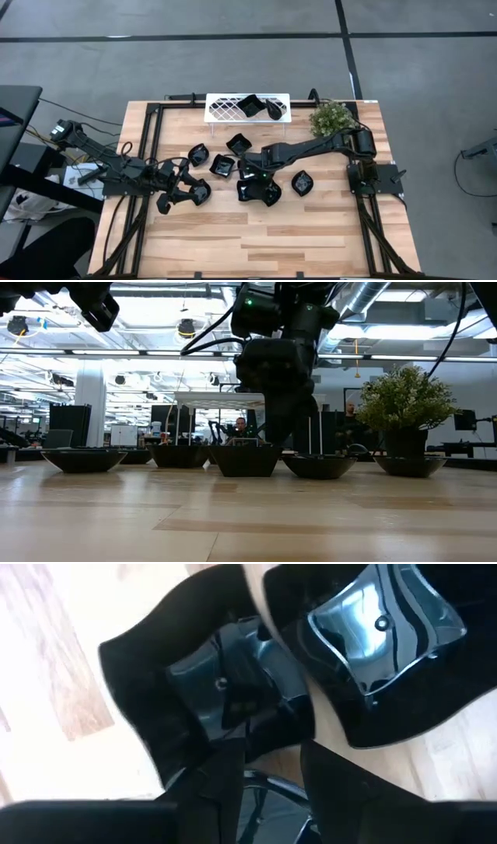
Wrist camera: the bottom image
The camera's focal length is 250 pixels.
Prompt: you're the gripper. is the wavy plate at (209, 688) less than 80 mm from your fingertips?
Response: yes

